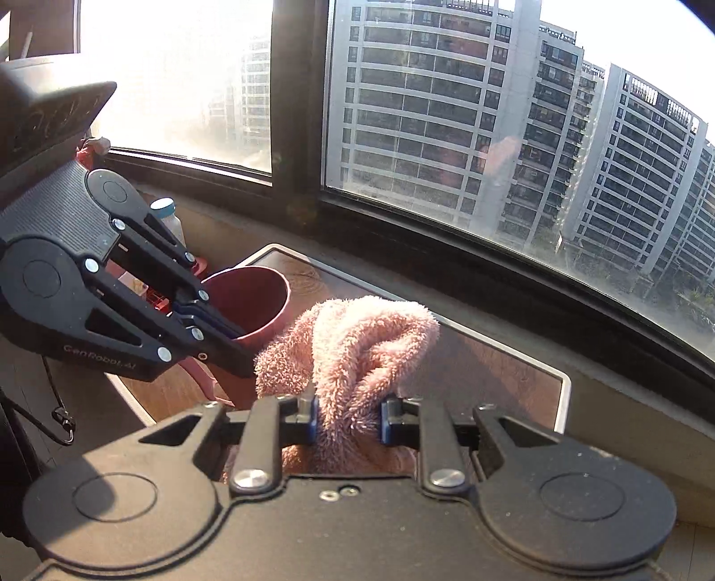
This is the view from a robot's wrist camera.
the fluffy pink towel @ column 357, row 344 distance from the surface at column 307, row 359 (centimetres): 3
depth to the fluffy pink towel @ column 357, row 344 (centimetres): 13
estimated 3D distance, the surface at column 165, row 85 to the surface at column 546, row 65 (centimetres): 72
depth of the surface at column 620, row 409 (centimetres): 32
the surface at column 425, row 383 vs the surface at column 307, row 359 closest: surface at column 307, row 359
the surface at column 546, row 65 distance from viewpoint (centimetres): 25
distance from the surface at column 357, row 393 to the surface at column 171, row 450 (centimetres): 7
